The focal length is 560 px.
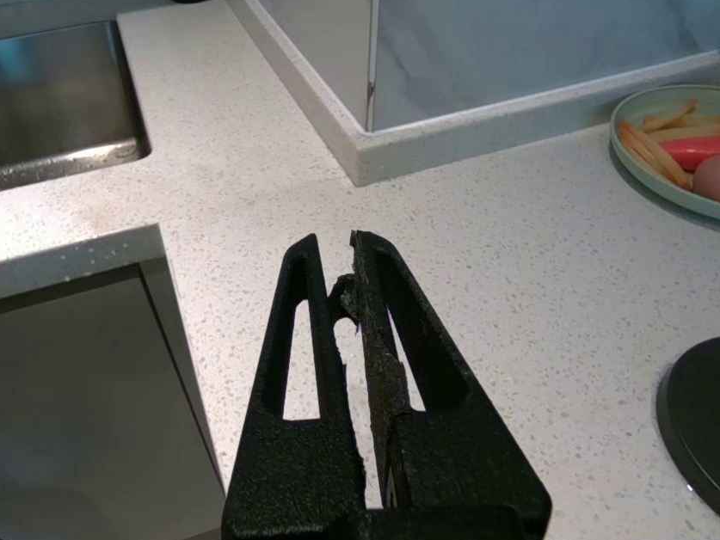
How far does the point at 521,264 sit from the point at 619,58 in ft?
0.82

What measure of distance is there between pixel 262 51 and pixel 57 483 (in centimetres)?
61.9

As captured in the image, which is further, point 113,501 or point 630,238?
point 113,501

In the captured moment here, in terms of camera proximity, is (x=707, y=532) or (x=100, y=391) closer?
(x=707, y=532)

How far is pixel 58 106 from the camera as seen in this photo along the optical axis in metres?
0.81

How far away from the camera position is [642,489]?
1.052 ft

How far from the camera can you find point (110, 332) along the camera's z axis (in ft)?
1.78

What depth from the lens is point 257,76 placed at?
2.082 feet

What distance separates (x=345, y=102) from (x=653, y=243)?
280 millimetres

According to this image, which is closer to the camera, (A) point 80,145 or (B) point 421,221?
(B) point 421,221

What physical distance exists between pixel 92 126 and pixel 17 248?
1.600ft

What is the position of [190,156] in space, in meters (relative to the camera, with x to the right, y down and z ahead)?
(-0.165, -0.110, 0.525)

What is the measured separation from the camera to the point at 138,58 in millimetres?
663

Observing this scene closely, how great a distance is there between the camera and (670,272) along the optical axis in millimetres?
437

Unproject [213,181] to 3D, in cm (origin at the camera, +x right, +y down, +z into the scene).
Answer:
(-13.5, -8.1, 49.8)

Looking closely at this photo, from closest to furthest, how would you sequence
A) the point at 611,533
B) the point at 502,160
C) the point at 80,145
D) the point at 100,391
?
the point at 611,533 → the point at 502,160 → the point at 100,391 → the point at 80,145

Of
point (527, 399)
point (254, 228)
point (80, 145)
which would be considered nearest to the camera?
point (527, 399)

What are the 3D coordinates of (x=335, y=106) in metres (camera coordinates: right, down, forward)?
(-0.023, -0.152, 0.513)

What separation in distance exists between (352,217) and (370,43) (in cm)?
13.7

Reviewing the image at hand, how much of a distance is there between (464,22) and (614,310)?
0.805 ft

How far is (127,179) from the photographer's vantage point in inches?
19.57

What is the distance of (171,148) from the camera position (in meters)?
0.53

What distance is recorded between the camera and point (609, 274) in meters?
0.43
